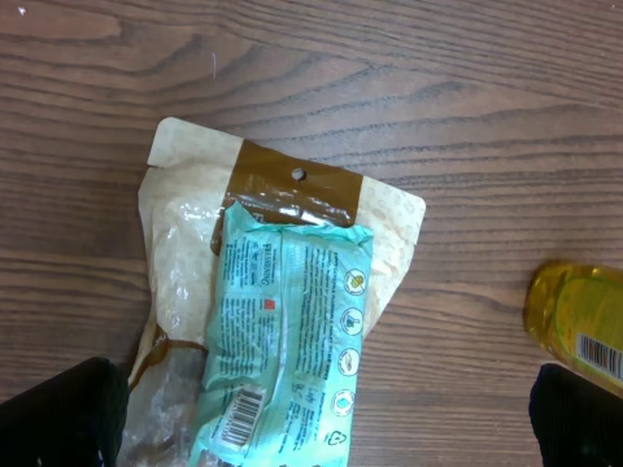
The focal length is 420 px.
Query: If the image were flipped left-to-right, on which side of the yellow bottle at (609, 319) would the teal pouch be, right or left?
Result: Right
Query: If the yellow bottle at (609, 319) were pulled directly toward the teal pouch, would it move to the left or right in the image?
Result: Left
